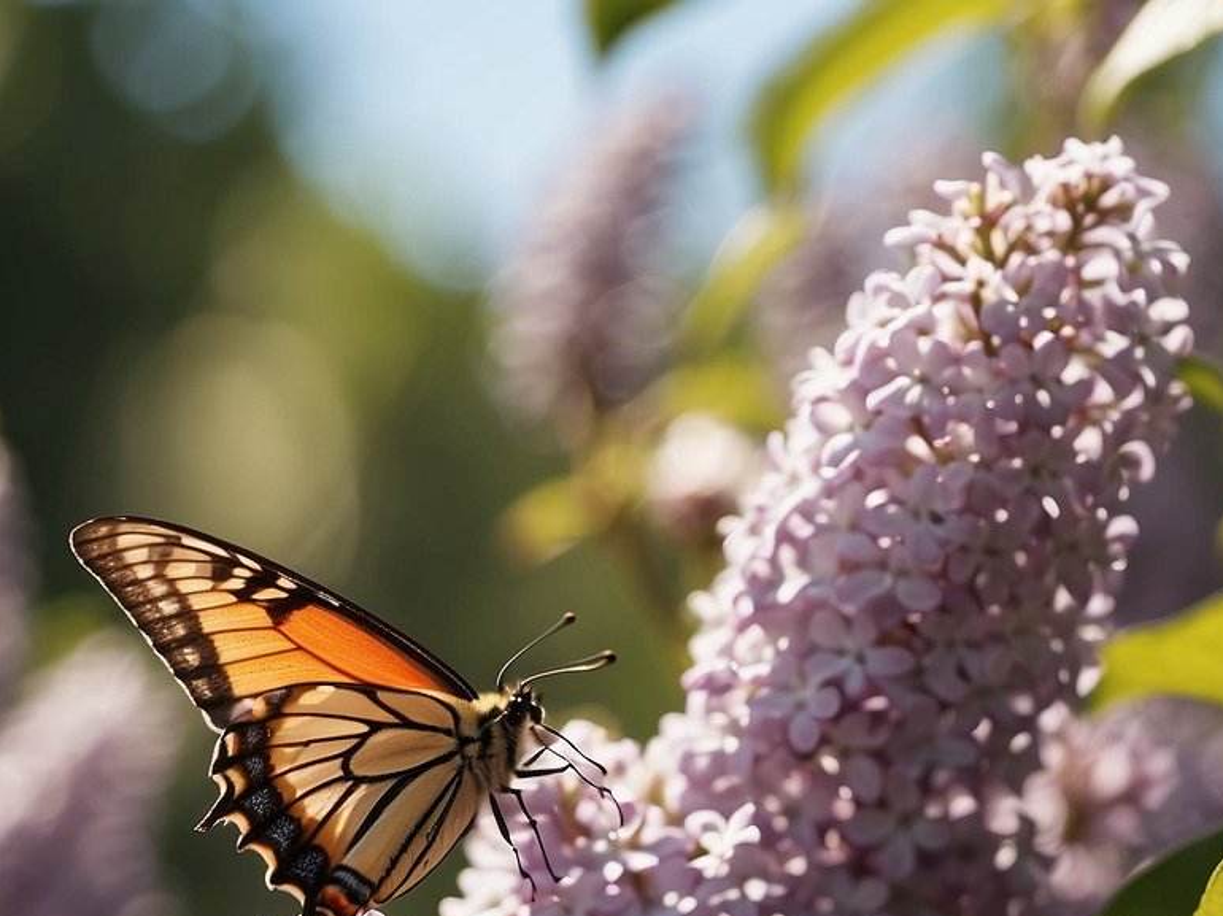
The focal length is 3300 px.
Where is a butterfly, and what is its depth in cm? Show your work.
Location: (321, 715)
Endpoints: (81, 524), (529, 880)
Apparent size = sqrt((529 - 81)^2 + (880 - 524)^2) = 572 px
Real size ≈ 6.8 cm
Depth = focal length * real size / apparent size = 3300 * 6.8 / 572 = 39.2 cm
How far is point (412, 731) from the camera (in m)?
0.405
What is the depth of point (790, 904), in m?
0.345
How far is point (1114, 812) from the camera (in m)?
0.417
